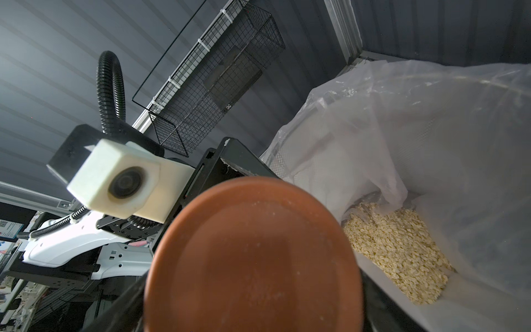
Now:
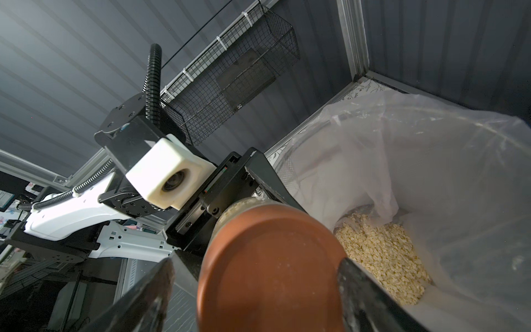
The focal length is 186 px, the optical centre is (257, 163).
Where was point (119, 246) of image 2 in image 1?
[120, 265]
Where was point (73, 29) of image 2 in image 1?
[53, 53]
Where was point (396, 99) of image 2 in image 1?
[385, 70]
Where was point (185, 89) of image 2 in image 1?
[173, 97]
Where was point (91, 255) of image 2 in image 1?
[93, 277]
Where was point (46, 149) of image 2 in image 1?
[46, 176]
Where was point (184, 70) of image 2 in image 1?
[169, 79]
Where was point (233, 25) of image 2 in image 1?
[212, 24]
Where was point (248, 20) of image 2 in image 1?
[228, 17]
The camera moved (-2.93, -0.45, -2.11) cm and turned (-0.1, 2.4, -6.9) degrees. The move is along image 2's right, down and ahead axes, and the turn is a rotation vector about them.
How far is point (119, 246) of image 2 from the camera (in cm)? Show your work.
Match in image 1: (120, 265)
Lens distortion: small, but non-square pixels can throw off triangulation
Estimated depth ≈ 40.0 cm
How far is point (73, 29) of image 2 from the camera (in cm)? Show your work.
Match in image 1: (53, 53)
Lens distortion: small, but non-square pixels can throw off triangulation
Estimated depth ≈ 41.7 cm
